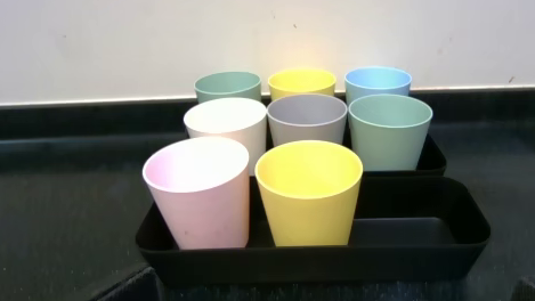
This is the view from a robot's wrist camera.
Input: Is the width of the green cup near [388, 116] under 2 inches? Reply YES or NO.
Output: NO
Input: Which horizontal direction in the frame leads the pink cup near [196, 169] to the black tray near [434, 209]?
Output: Right
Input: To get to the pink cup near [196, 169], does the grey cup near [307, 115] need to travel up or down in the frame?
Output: Down
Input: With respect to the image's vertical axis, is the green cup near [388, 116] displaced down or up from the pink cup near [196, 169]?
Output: Up
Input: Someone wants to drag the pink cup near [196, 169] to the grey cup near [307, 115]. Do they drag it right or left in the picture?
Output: Right
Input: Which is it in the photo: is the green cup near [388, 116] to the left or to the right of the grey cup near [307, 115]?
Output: Right
